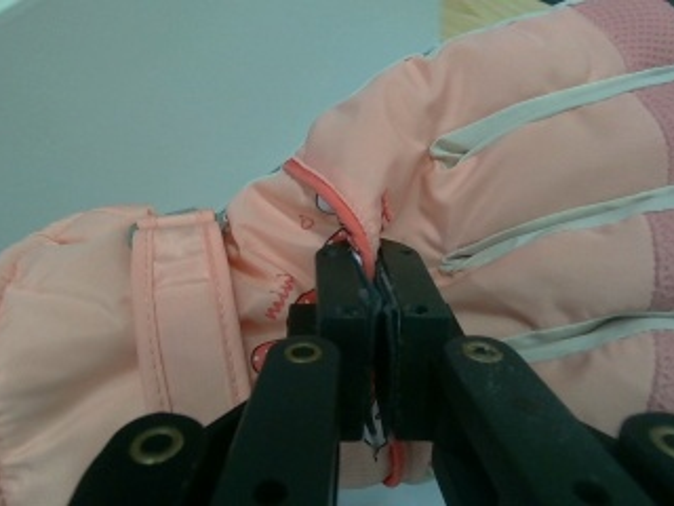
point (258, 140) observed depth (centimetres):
29.1
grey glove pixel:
not found
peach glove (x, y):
(468, 224)
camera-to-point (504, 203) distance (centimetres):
11.7
